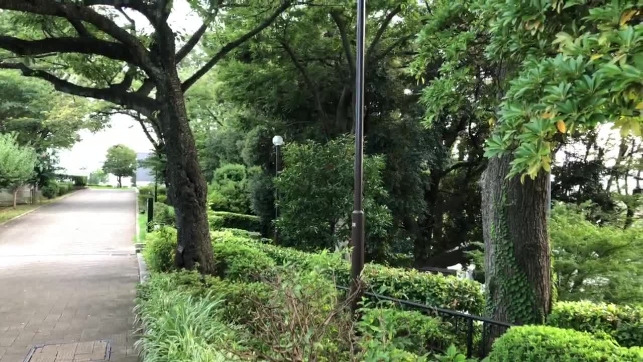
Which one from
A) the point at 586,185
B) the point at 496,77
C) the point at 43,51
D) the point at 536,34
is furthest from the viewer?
the point at 586,185

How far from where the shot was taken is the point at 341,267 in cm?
780

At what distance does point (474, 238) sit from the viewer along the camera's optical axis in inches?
773

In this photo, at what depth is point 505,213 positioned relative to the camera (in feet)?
18.3

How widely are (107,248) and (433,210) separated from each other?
43.2 feet

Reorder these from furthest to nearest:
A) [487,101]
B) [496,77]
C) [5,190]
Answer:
[5,190] > [487,101] > [496,77]

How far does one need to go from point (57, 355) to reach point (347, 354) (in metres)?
3.82

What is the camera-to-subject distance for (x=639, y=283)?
23.9 ft

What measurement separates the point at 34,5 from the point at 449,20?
6213mm

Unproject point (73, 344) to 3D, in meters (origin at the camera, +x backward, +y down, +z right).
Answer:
(-5.30, 2.01, -3.05)

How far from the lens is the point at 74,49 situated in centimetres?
770

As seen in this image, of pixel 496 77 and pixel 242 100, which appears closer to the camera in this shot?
pixel 496 77

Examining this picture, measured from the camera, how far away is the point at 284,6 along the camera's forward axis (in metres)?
9.33

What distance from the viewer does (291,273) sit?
3980 mm

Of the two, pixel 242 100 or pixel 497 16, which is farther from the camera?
pixel 242 100

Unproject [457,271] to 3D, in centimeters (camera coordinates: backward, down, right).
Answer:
(-1102, 231, 346)

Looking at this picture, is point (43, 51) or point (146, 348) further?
point (43, 51)

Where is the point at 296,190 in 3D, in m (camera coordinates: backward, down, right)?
(-10.55, 0.24, -0.61)

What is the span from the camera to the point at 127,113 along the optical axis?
24.6m

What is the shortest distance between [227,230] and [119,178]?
60501 millimetres

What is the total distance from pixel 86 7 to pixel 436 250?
53.8 feet

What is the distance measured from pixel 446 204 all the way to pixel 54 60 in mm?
15828

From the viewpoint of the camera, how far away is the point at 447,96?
3910 millimetres
